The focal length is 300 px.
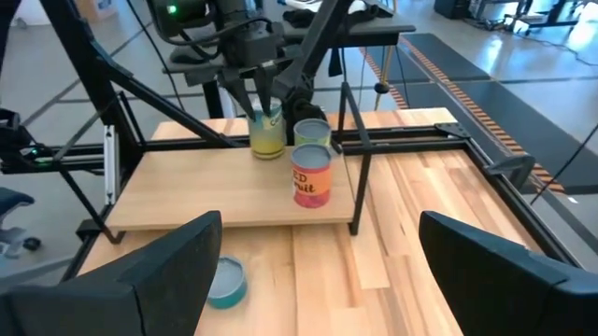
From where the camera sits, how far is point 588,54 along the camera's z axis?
339.8 centimetres

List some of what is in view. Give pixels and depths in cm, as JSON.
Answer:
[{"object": "teal tin", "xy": [227, 283], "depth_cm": 41.8}, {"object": "pale wood shelf", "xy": [188, 200], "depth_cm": 51.7}, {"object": "yellow-green can", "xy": [267, 133], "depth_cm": 55.3}, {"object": "red-labelled can", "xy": [311, 183], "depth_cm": 45.9}]

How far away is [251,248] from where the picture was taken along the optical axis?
493mm

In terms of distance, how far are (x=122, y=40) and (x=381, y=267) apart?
13.826 feet

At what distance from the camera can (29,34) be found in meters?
4.344

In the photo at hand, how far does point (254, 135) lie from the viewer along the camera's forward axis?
1.843ft

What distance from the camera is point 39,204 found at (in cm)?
172.1

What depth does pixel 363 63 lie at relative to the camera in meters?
2.803

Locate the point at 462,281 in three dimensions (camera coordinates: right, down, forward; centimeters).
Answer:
(4.7, 3.1, 8.4)

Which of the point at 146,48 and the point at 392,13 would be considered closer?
the point at 392,13

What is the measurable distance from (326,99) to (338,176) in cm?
208.0

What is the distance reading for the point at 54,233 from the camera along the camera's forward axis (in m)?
1.560

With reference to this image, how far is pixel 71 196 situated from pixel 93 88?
5.245 feet

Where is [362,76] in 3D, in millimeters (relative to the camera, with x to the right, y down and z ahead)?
(582, -837, 2669)

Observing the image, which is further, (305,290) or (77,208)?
(77,208)

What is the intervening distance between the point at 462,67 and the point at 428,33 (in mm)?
1188

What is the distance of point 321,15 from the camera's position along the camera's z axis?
0.540 metres

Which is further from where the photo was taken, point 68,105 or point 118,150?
point 68,105
